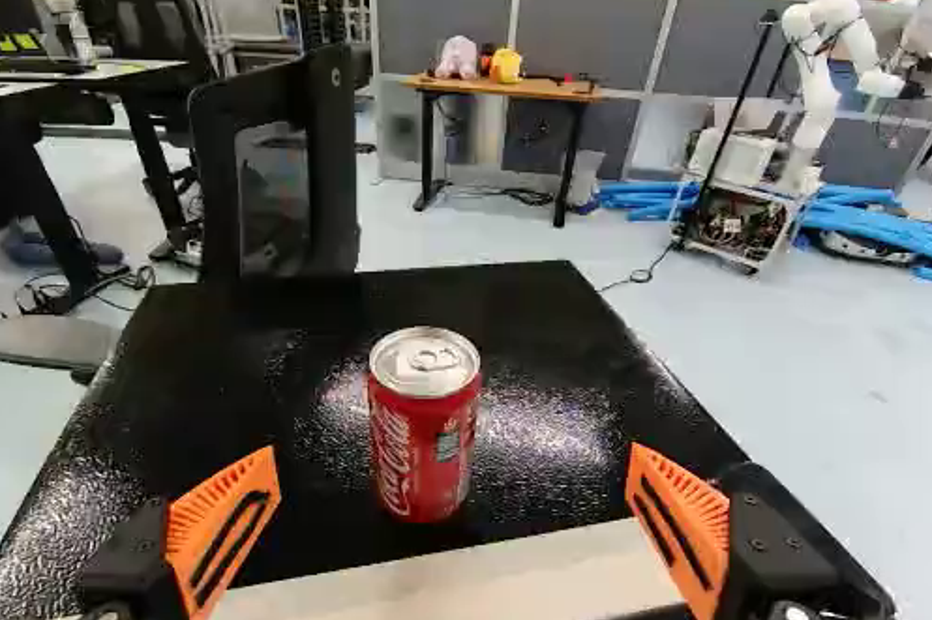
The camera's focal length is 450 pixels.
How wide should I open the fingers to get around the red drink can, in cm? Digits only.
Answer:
5.3
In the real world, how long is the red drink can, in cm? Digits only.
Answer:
11.4
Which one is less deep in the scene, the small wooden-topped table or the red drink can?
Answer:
red drink can
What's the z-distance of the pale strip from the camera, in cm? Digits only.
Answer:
22.5
